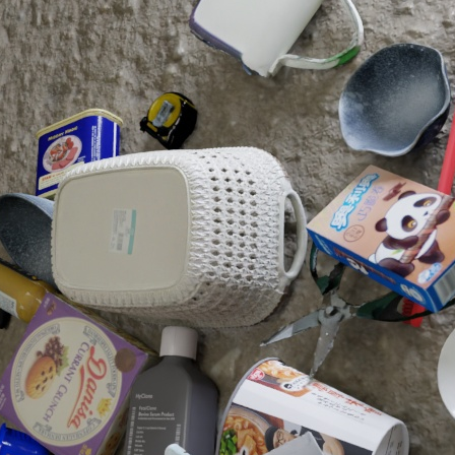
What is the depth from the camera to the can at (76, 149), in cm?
112.6
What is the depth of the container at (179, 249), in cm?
93.1
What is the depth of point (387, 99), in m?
0.818
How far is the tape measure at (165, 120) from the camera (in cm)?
105.9
